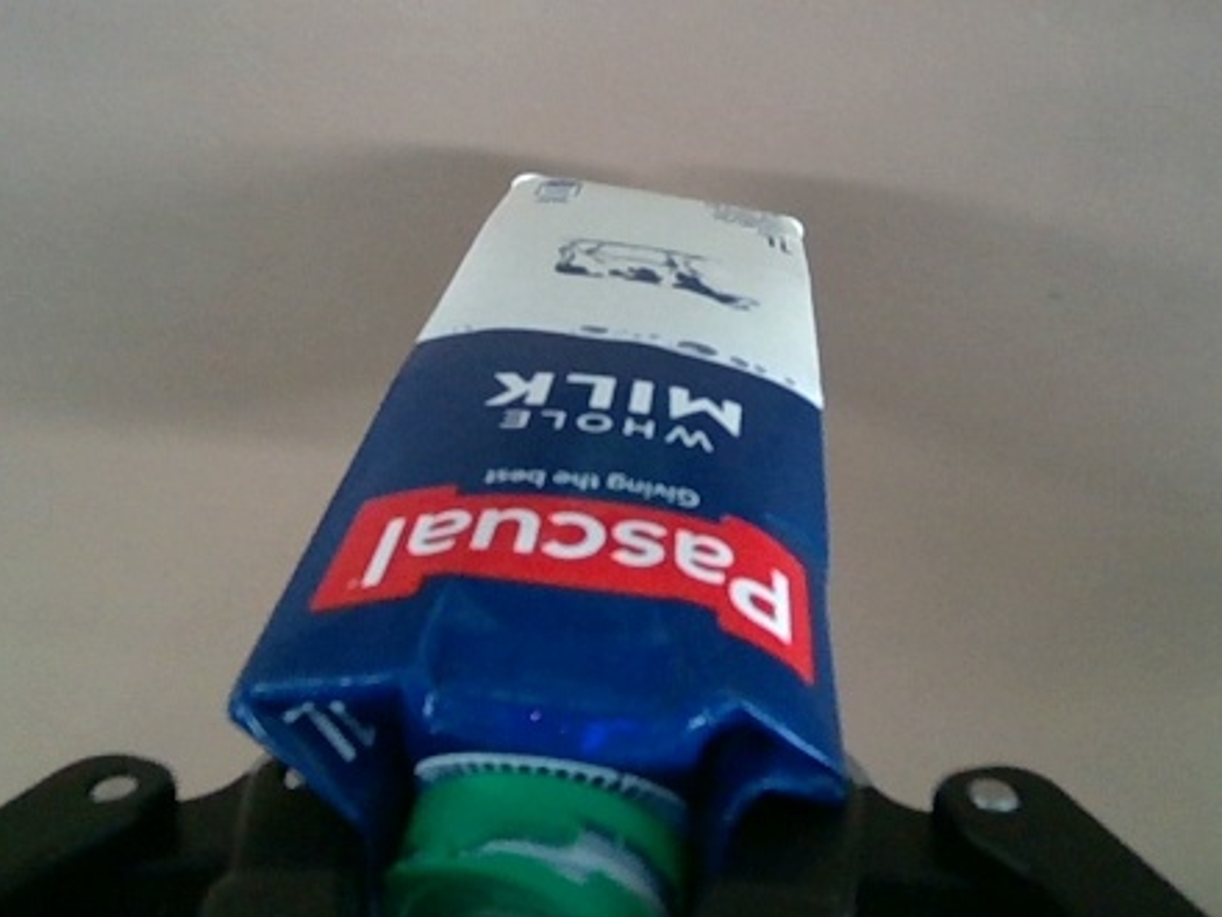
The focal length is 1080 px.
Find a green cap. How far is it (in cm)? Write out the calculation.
Position in the image: (540, 868)
Opposite edges: (395, 865), (684, 865)
Span in pixels = 684 - 395 = 289 px
True span ≈ 2.7 cm
Distance = focal length * true span / span in pixels = 1080 * 2.7 / 289 = 10.1 cm
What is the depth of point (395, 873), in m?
0.099
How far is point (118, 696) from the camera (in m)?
0.460
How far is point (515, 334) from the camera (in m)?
0.165
